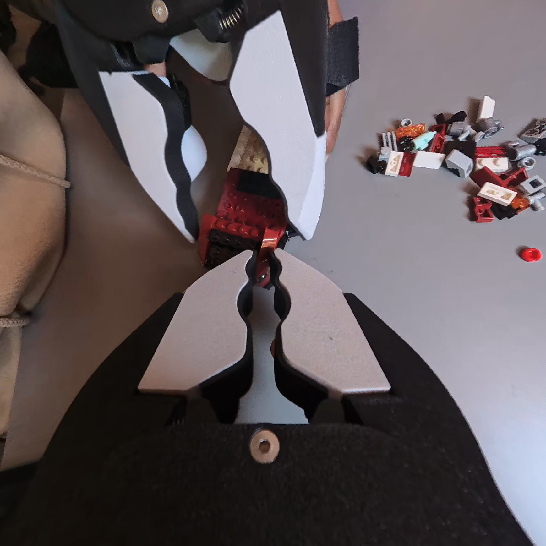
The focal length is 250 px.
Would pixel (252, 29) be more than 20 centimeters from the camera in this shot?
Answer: no
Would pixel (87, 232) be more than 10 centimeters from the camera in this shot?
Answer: yes
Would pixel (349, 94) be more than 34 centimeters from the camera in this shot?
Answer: no
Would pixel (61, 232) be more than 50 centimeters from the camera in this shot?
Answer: no
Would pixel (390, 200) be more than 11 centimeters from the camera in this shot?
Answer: yes
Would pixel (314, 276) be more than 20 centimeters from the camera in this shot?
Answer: no
